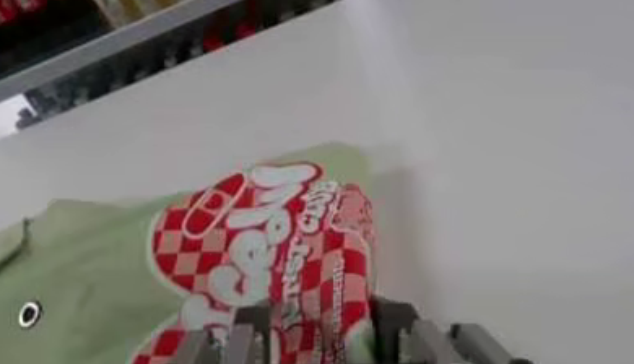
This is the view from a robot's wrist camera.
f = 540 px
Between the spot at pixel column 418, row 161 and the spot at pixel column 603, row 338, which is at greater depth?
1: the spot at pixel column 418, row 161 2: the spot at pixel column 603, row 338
1
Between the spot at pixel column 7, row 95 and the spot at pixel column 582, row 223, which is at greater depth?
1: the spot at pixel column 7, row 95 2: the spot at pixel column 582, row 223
1
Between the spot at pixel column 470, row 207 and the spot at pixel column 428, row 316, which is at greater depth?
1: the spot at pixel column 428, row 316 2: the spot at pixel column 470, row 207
2
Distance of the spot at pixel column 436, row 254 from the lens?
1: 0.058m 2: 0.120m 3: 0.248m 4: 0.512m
3
